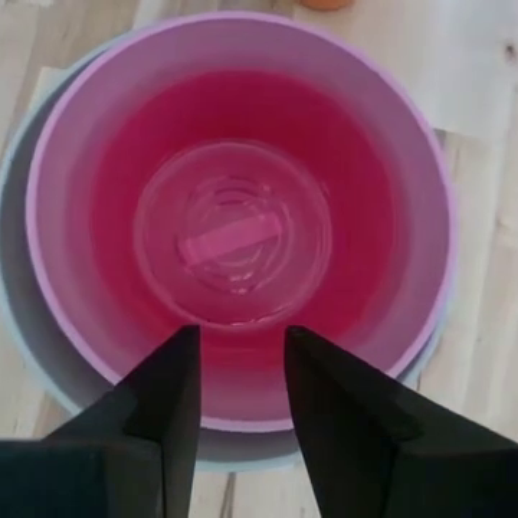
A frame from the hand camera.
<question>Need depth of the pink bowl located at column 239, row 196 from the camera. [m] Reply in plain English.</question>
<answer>The distance between the lens and the pink bowl is 0.226 m.</answer>
